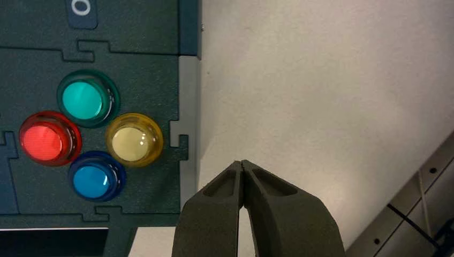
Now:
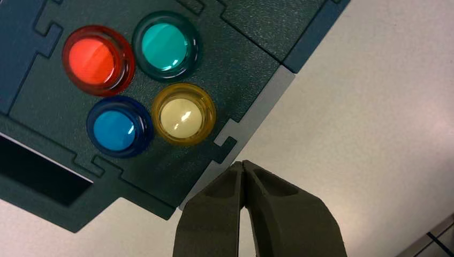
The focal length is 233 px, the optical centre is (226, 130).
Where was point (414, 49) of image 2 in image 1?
[319, 46]
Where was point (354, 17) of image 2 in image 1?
[252, 27]
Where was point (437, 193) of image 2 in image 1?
[379, 177]
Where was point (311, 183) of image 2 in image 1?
hidden
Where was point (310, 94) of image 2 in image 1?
[229, 105]
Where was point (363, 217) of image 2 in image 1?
hidden
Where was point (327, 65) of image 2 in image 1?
[238, 76]
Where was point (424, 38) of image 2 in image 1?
[326, 35]
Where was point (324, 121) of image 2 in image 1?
[249, 128]
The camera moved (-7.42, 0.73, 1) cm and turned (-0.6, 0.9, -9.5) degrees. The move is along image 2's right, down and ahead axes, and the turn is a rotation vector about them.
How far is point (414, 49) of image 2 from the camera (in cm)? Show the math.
Match in image 1: (319, 46)
Lens distortion: small
Corrected for the turn = (319, 46) rotated by (0.6, -0.9, 9.5) degrees = (328, 60)
Shift in x = 328 − 414 = -86 px
Pixels from centre = 328 − 226 = 102 px
Depth = (focal length × move right − pixels from centre × move ahead) / shift = (233 × (-7.42) − 102 × 1) / (-86) = (-1728.86 − 102) / (-86) = -1830.86 / (-86) = 21.3 cm
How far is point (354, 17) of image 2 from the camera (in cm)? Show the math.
Match in image 1: (252, 27)
Lens distortion: small
Corrected for the turn = (252, 27) rotated by (0.6, -0.9, 9.5) degrees = (265, 30)
Shift in x = 265 − 354 = -89 px
Pixels from centre = 265 − 226 = 39 px
Depth = (focal length × move right − pixels from centre × move ahead) / shift = (233 × (-7.42) − 39 × 1) / (-89) = (-1728.86 − 39) / (-89) = -1767.86 / (-89) = 19.9 cm
